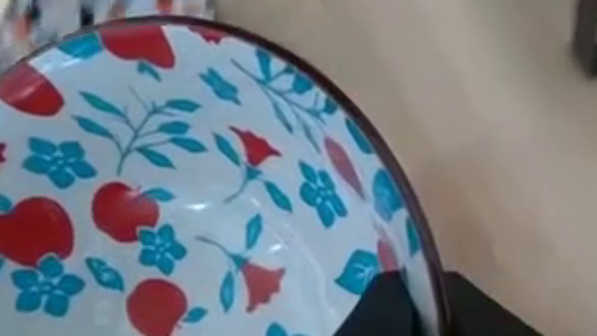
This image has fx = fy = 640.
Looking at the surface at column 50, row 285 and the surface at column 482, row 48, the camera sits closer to the surface at column 50, row 285.
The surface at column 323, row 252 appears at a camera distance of 14 cm.
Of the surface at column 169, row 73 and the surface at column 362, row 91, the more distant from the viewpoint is the surface at column 362, row 91.
